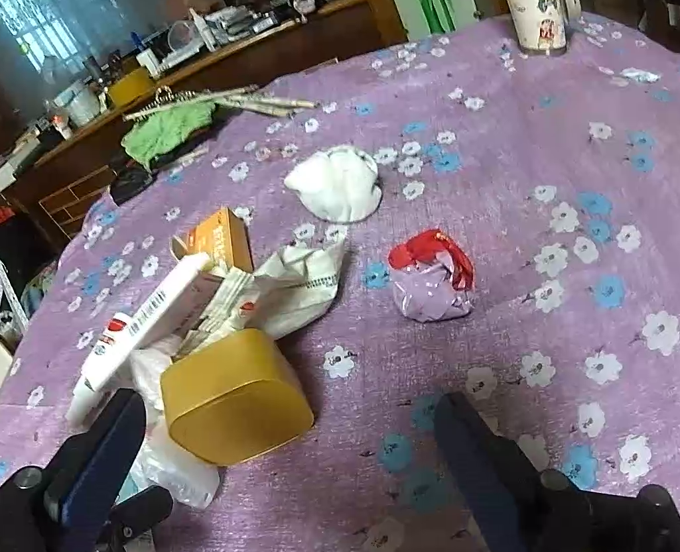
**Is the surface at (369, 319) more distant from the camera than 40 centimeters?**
Nope

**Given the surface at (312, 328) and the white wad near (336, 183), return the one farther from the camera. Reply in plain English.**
It's the white wad near (336, 183).

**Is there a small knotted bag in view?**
Yep

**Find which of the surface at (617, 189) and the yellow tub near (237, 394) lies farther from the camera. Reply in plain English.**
Probably the surface at (617, 189).

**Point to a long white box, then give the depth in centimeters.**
(163, 303), 22.2 centimeters

